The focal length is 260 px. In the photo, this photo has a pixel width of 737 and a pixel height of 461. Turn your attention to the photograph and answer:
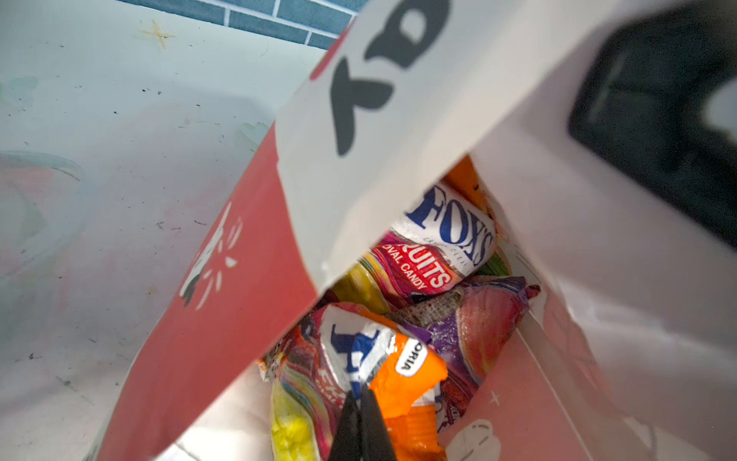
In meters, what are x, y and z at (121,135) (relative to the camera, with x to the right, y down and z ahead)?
(-0.224, -0.104, 0.244)

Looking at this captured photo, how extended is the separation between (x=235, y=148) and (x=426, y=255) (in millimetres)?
268

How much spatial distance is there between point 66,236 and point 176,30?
25.5 centimetres

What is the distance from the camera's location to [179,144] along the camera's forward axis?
0.268 metres

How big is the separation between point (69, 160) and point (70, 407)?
18.4 cm

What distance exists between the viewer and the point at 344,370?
86mm

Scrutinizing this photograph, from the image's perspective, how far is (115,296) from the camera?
207 mm

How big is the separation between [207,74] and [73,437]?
34.3cm

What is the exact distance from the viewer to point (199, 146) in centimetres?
27.7

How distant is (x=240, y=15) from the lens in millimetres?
362

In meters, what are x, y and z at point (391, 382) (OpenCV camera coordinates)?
(0.012, 0.044, 0.093)

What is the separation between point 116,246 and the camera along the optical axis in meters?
0.218

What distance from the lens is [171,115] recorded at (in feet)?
0.897

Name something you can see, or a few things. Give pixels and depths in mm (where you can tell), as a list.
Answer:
- yellow packet [294,431]
- purple packet [478,331]: 140 mm

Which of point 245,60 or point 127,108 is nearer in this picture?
point 127,108

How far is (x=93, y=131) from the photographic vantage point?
0.767ft

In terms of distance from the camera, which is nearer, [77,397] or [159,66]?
[77,397]

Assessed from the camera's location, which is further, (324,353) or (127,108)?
(127,108)
